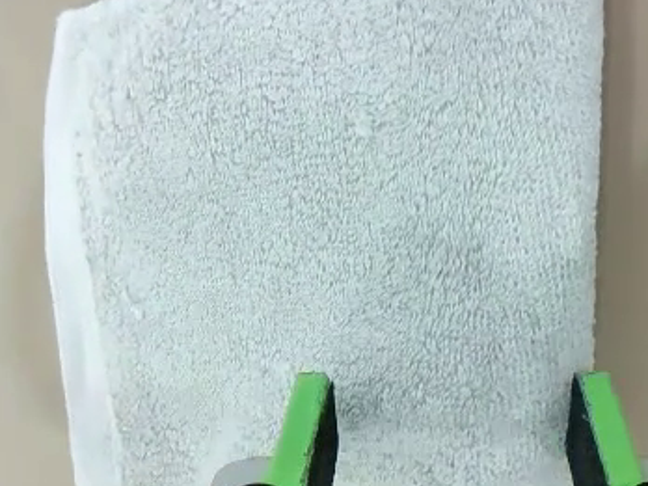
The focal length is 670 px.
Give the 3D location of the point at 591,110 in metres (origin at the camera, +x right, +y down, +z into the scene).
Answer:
(0.059, -0.030, 0.141)

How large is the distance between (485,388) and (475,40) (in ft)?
0.272

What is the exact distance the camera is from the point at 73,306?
220mm

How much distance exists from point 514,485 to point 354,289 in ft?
0.211

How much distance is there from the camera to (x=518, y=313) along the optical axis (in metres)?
0.152

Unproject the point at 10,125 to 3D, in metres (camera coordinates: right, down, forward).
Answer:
(-0.128, -0.046, 0.251)

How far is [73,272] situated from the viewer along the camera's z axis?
0.218 m

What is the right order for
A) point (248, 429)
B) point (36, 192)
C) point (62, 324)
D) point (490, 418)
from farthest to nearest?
1. point (36, 192)
2. point (62, 324)
3. point (248, 429)
4. point (490, 418)

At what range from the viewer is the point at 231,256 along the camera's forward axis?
0.623 ft

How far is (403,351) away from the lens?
0.167 meters

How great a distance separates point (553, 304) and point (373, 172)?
54mm

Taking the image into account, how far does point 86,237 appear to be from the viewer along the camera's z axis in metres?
0.213

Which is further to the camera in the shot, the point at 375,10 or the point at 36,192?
the point at 36,192

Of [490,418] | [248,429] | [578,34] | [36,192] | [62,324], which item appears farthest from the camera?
[36,192]

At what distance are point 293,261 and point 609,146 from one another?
0.288 ft

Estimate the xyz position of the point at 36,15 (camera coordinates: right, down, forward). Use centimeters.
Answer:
(-11.4, -8.5, 23.6)

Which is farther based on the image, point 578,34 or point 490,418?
point 490,418

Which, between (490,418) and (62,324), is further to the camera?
(62,324)

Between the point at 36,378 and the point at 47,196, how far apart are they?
92 millimetres

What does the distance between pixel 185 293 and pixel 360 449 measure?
6.9 centimetres

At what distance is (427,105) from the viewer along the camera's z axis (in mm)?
157

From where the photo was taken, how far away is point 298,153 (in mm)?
176

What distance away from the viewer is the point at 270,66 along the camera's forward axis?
176mm
